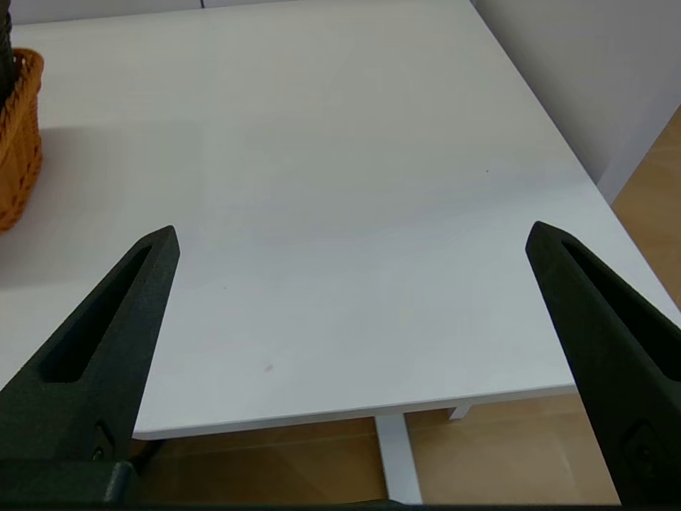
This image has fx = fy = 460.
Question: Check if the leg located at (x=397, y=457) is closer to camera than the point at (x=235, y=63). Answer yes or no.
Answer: no

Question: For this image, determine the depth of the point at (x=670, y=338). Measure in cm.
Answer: That's 8.9 cm.

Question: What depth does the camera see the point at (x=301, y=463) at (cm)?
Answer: Looks like 86.8 cm.

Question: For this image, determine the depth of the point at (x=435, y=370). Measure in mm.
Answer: It's about 313 mm away.

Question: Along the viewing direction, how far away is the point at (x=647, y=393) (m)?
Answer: Roughly 0.081 m.

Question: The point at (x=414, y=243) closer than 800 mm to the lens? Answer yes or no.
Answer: yes

